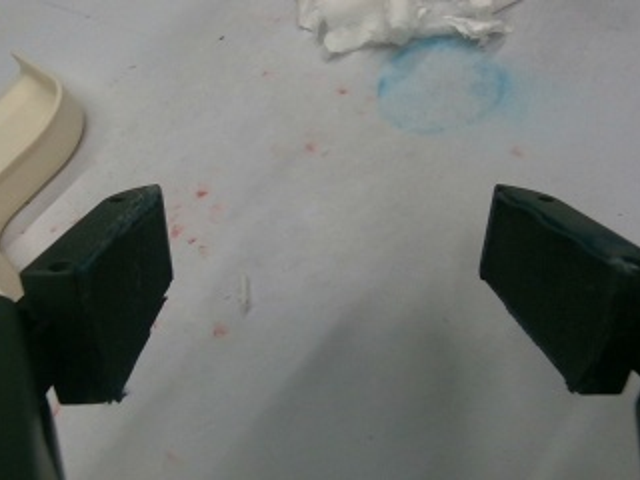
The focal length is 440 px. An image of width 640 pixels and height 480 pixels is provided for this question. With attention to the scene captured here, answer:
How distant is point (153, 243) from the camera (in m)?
0.096

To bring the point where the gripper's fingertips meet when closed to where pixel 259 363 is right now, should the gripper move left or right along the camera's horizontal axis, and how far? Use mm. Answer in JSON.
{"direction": "left", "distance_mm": 19}

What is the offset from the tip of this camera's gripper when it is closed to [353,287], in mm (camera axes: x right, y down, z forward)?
(9, 19, 24)

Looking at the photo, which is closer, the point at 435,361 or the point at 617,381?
the point at 617,381

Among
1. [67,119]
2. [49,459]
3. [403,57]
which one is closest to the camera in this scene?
[49,459]

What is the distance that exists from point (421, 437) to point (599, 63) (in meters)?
0.133

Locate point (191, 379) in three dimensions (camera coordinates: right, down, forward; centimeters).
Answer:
(-4.0, 4.3, 13.1)

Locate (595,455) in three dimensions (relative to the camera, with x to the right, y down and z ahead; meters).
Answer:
(0.061, 0.048, 0.097)

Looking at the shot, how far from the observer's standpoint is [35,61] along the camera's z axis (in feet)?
0.867

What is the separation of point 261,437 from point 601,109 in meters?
0.143

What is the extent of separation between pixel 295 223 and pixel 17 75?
234 mm

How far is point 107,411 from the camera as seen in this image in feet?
0.439

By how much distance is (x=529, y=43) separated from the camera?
159 mm

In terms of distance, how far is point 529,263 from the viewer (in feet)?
0.284

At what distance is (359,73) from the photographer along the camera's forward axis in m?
0.177

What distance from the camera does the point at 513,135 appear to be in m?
0.143

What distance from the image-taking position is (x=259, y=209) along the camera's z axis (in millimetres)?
156

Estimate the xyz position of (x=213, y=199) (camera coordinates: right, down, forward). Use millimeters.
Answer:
(-41, -16, 165)

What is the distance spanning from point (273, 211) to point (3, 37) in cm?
28.5

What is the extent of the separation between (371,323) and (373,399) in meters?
0.021

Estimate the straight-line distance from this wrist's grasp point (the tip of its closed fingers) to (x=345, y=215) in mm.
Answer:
38

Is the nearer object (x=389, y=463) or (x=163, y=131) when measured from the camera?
(x=389, y=463)

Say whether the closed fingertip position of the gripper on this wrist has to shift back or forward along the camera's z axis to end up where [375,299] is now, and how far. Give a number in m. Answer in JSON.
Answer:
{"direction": "forward", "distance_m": 0.020}

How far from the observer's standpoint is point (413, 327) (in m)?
0.121

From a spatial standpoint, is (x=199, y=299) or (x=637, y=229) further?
(x=199, y=299)

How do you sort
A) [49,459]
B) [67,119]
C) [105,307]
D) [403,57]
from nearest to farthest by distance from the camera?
[49,459], [105,307], [403,57], [67,119]

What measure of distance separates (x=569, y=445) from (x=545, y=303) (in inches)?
1.59
